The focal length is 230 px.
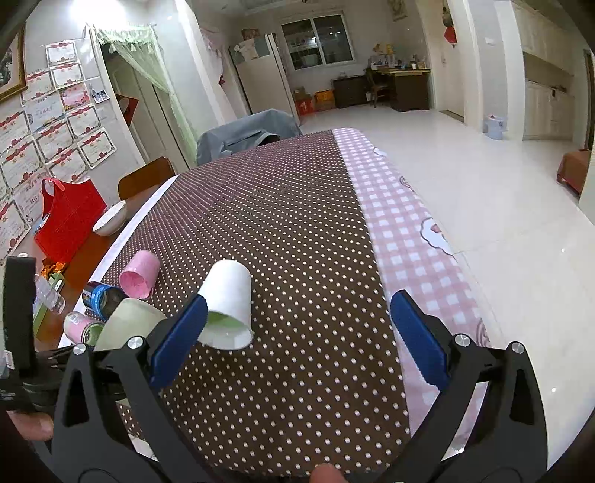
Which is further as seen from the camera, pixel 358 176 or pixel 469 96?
pixel 469 96

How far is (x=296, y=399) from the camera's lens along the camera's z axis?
0.543ft

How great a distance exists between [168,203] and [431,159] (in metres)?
2.10

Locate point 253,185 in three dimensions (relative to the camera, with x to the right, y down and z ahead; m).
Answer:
(-0.103, -0.104, 0.522)

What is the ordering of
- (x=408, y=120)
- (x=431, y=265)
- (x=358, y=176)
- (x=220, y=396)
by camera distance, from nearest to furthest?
(x=220, y=396)
(x=431, y=265)
(x=358, y=176)
(x=408, y=120)

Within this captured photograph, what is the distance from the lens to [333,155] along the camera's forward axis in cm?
53.2

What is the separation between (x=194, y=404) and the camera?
0.17 m

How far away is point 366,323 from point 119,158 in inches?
67.82

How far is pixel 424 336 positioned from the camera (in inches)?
2.86

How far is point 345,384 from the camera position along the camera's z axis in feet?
0.55

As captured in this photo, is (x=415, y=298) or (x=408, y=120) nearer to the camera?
(x=415, y=298)

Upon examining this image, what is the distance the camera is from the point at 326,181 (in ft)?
1.46

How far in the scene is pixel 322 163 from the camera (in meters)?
0.52

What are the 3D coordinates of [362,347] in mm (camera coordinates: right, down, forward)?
(60, 110, 189)

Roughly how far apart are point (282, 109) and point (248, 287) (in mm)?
3822

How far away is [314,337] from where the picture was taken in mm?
213

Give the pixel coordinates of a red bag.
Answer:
(67,219)

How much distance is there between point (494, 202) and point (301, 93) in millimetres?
4259
